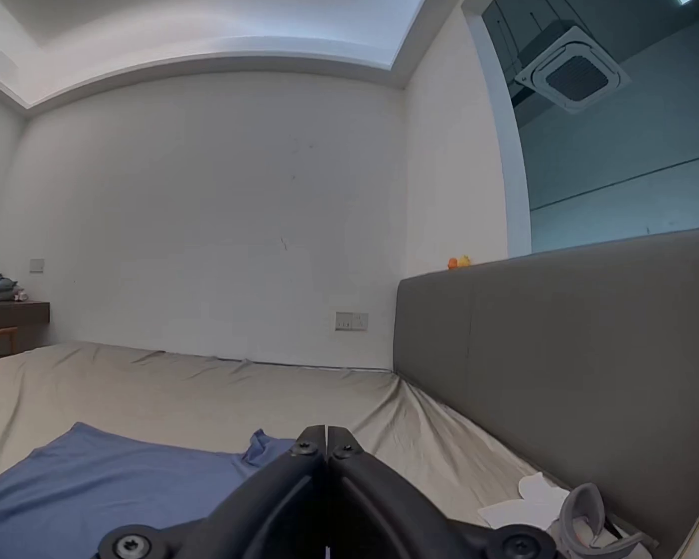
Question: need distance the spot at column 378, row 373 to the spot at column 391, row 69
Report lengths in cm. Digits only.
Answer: 187.8

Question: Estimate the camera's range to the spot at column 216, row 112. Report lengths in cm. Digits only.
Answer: 145.9

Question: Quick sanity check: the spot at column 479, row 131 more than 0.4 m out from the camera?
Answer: yes

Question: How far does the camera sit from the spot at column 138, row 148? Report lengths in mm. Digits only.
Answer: 1344

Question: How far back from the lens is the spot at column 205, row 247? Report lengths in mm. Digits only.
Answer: 1400

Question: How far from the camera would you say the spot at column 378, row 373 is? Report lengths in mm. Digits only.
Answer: 1399

